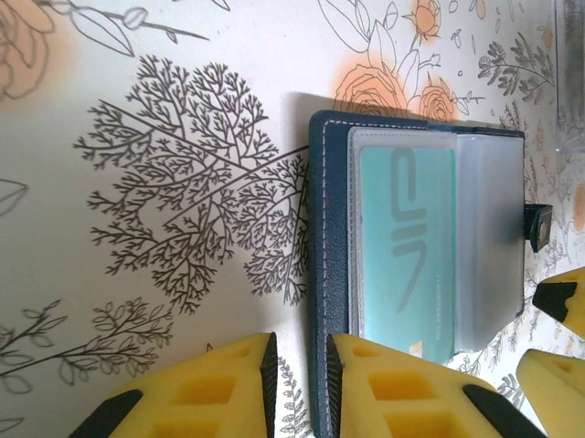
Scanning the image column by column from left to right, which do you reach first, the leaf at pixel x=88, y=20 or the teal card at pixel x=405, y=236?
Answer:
The leaf.
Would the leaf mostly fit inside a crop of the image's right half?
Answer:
No.
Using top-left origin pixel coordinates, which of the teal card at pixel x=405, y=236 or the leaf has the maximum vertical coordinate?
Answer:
The teal card.
